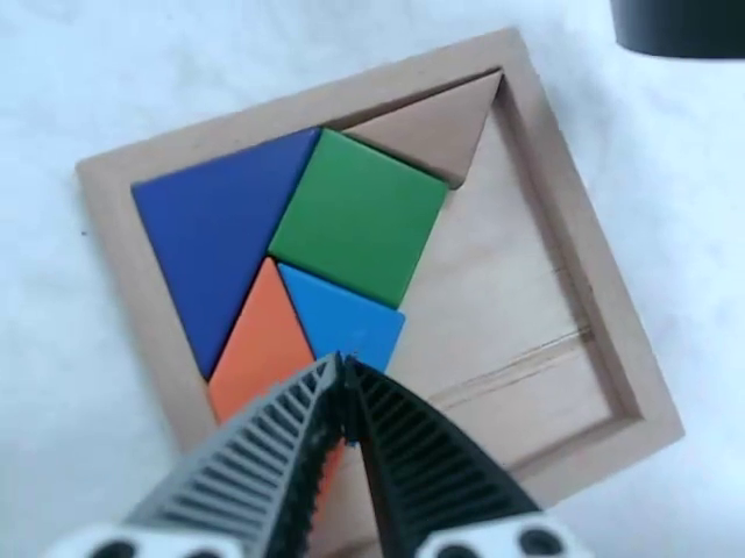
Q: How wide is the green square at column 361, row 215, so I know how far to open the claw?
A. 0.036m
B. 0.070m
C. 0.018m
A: A
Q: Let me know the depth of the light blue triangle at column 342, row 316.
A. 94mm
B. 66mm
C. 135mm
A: C
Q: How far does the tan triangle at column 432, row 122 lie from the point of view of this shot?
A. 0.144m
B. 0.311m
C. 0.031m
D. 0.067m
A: A
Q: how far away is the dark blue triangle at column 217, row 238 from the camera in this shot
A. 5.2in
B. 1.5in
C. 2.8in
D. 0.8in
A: A
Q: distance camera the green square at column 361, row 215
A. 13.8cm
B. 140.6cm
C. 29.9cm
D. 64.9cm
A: A
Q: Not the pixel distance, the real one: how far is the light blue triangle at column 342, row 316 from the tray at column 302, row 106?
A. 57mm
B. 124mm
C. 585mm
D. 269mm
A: A
